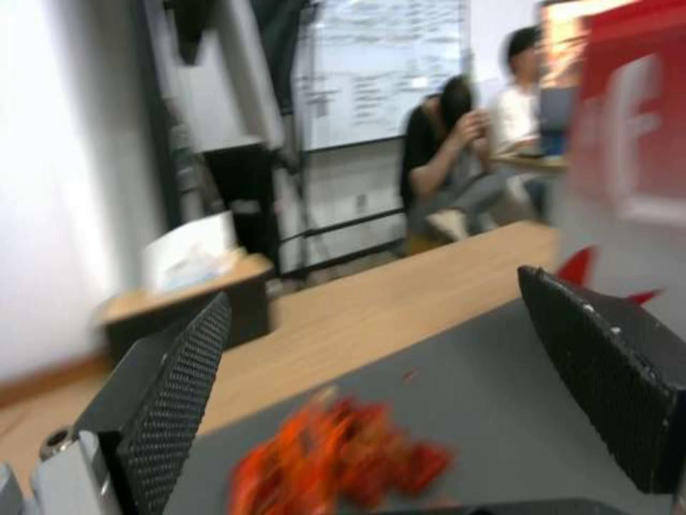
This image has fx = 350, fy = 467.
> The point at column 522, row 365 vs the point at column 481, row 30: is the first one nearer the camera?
Yes
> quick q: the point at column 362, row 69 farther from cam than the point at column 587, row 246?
Yes
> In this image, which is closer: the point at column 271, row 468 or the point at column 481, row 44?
The point at column 271, row 468
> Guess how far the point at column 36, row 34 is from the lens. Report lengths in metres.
0.438 metres
